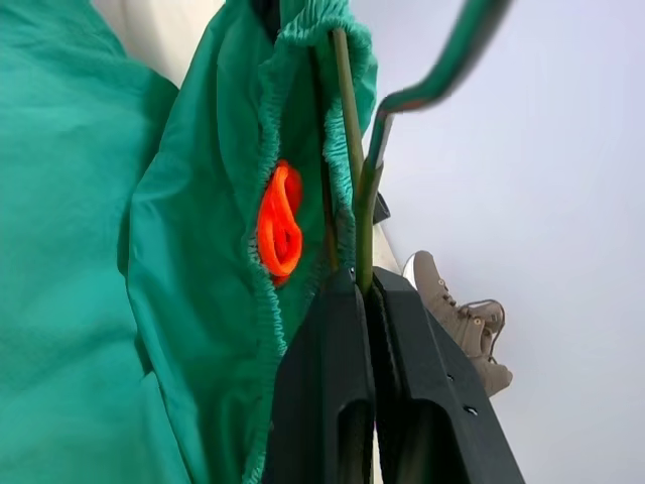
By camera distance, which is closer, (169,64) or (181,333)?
(181,333)

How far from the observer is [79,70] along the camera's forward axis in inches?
8.48

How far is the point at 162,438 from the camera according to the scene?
0.18 metres

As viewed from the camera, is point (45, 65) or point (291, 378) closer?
point (291, 378)

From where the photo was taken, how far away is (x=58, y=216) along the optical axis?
0.18 metres

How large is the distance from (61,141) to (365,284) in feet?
0.58

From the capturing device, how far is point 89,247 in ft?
0.61

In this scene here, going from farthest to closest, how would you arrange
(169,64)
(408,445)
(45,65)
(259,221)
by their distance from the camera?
(169,64) → (45,65) → (259,221) → (408,445)

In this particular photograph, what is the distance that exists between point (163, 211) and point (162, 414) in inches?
4.03

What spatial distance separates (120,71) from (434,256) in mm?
627

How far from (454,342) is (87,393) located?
0.509 feet

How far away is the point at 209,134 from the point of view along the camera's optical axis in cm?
20.5

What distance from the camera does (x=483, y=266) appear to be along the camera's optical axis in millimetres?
704

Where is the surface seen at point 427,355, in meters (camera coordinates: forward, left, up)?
(0.066, -0.019, -0.019)

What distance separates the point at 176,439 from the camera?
0.18m

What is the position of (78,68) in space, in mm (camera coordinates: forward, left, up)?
(215, 131, 96)

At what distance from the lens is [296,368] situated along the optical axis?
66 millimetres
